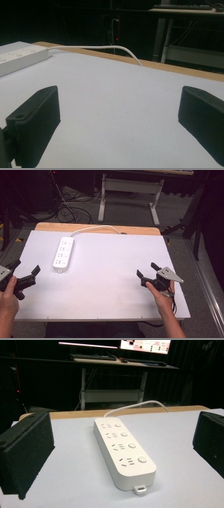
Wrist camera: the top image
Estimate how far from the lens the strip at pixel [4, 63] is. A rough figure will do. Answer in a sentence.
The range from the camera to the strip at pixel [4, 63] is 349mm.
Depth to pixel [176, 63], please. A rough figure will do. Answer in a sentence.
The distance from the camera to pixel [176, 63] is 1853mm.
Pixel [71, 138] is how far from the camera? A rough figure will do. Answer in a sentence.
From the lens, pixel [71, 138] is about 206mm away.
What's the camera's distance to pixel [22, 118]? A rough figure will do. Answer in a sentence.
Relative to the camera, pixel [22, 118] sits at a depth of 60mm.
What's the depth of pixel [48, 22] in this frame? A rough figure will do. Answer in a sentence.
Seen from the camera, pixel [48, 22] lies at a depth of 1380mm.
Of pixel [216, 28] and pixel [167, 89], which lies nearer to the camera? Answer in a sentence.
Looking at pixel [216, 28] and pixel [167, 89], what sits nearer the lens is pixel [167, 89].
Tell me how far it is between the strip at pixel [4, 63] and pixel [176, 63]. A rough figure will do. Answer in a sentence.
In the real scene, the strip at pixel [4, 63] and pixel [176, 63] are separated by 1825mm, point to point.
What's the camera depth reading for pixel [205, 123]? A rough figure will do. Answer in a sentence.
Along the camera's viewing axis, pixel [205, 123] is 83mm out.
